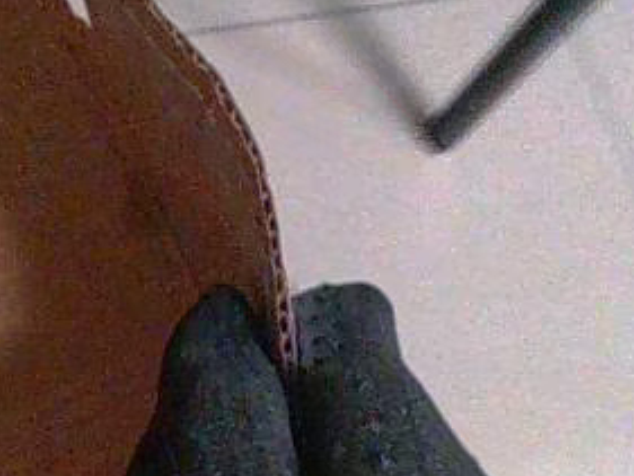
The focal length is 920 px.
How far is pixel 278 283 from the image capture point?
0.082 metres

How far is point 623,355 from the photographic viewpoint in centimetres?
81.6

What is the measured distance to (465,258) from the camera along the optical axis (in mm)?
800

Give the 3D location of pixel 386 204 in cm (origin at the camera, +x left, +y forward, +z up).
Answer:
(-5.7, 79.4, 2.8)

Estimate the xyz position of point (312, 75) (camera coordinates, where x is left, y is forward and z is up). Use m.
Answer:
(0.005, 0.814, 0.142)

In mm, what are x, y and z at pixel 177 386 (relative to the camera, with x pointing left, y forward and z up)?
(11, 72, -12)

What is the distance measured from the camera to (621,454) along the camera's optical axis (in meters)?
0.786

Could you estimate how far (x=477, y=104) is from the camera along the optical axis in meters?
0.754

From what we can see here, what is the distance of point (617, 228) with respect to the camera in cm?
85.3

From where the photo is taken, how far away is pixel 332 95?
812 millimetres

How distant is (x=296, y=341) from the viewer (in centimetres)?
8.0

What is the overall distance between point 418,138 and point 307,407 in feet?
2.502

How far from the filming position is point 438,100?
33.11 inches
